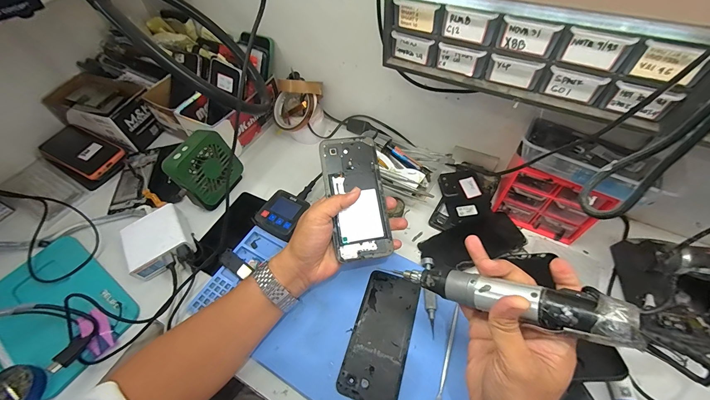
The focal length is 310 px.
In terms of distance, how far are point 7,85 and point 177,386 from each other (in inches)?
22.57

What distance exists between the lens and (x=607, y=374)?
0.327 m

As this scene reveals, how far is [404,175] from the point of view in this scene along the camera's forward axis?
534mm

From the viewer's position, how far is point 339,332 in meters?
0.406

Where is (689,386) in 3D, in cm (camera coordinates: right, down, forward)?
(39.6, 22.1, 36.1)

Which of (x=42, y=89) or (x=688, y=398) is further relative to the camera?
(x=42, y=89)

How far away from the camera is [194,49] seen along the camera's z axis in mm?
608

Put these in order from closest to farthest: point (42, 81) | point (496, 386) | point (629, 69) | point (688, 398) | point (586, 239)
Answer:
point (496, 386) < point (629, 69) < point (688, 398) < point (586, 239) < point (42, 81)

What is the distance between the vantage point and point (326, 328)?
1.345 feet

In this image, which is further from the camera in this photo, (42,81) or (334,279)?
(42,81)

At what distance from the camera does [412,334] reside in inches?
15.75

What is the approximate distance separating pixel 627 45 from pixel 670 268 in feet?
0.930

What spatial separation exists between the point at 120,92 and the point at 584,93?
76.9cm

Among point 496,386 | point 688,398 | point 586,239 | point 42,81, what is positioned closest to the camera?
point 496,386

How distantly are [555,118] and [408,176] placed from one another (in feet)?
0.740

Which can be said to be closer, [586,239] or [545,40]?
[545,40]

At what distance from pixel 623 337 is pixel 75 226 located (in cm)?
73.0

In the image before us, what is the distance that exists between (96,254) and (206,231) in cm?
17.0

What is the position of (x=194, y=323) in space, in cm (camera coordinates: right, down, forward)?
(-18.6, 14.3, 35.5)

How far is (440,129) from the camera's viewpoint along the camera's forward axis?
556 millimetres

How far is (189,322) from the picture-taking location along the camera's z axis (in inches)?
14.17

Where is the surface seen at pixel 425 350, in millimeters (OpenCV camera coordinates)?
(90, 191, 389)

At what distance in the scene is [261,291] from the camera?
0.358 meters
